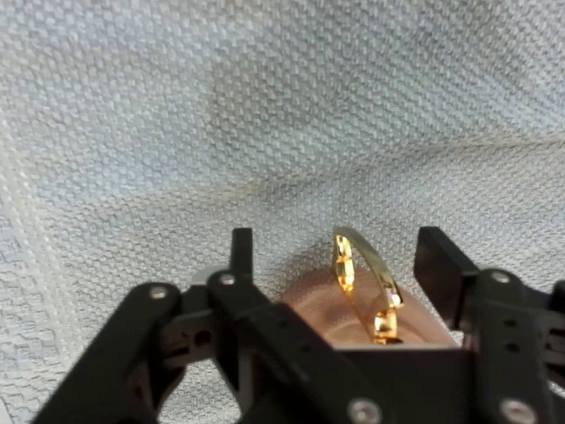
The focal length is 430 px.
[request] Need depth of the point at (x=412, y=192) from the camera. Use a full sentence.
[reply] The depth of the point at (x=412, y=192) is 22.4 cm.
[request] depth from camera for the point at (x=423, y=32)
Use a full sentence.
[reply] The point at (x=423, y=32) is at a depth of 18.9 cm.
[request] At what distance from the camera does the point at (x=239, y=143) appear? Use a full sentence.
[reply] The z-distance from the camera to the point at (x=239, y=143) is 19.6 cm.
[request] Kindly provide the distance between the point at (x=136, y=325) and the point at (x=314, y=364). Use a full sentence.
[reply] The point at (x=314, y=364) lies at a distance from the point at (x=136, y=325) of about 4.4 cm.
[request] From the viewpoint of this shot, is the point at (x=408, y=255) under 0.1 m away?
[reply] no
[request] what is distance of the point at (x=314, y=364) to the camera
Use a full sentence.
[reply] The camera is separated from the point at (x=314, y=364) by 8.2 cm.
